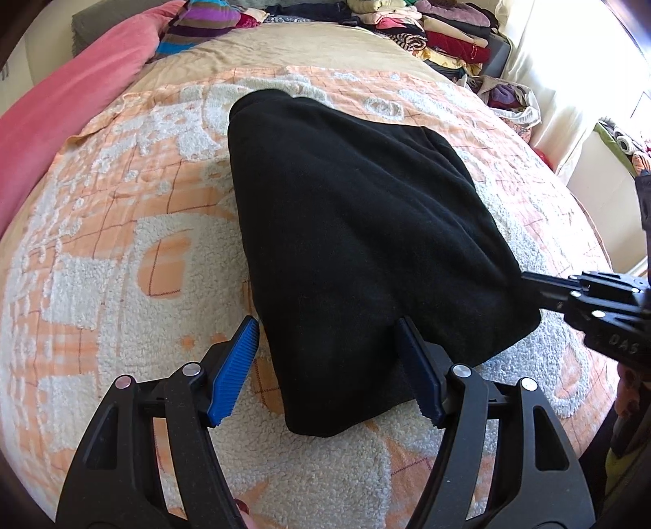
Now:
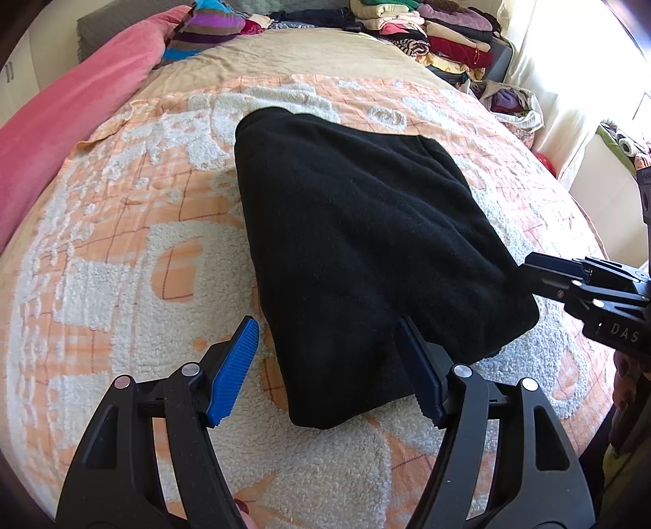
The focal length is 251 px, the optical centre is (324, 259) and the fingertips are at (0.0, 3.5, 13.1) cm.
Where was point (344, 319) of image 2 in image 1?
[340, 317]
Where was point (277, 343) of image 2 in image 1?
[272, 342]
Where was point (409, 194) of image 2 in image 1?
[417, 188]
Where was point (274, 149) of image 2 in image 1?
[272, 133]
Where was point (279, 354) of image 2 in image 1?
[273, 354]
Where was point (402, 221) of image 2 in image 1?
[412, 216]
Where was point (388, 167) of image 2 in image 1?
[394, 157]
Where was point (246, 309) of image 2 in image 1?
[236, 306]
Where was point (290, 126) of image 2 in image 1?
[290, 109]
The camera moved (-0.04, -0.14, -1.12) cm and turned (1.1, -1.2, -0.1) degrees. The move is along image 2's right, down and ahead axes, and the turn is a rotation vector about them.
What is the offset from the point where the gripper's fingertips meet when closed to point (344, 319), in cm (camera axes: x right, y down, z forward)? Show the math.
In image 1: (340, 317)
Lens distortion: small
With the camera's turn undone = (340, 317) rotated by (-1.1, 1.2, 0.1) degrees = (345, 322)
Disparity in y = 322 - 319 = 3 px, too small to triangulate
Depth by eye ≈ 12.0 cm
Right of the camera = (x - centre x) * depth / focal length = (344 - 324) * 12.0 / 251 = 1.0 cm
Down from the camera = (y - centre y) * depth / focal length = (319 - 259) * 12.0 / 251 = 2.9 cm
From the fingertips = (right, down, depth) - fingertips = (1.0, 2.9, 12.0) - (0.0, 3.5, 13.1) = (1.0, -0.6, -1.1) cm
Between the fingers? yes
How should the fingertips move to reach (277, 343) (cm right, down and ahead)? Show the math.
In image 1: (272, 342)
Lens distortion: small
With the camera's turn undone = (272, 342) rotated by (-1.1, 1.2, 0.1) degrees = (277, 347)
Disparity in y = 347 - 343 = 4 px, too small to triangulate
Depth by eye ≈ 12.4 cm
Right of the camera ≈ -2.4 cm
Down from the camera ≈ 4.4 cm
From the fingertips = (right, down, depth) - fingertips = (-2.4, 4.4, 12.4) - (0.0, 3.5, 13.1) = (-2.4, 0.9, -0.7) cm
Between the fingers? maybe
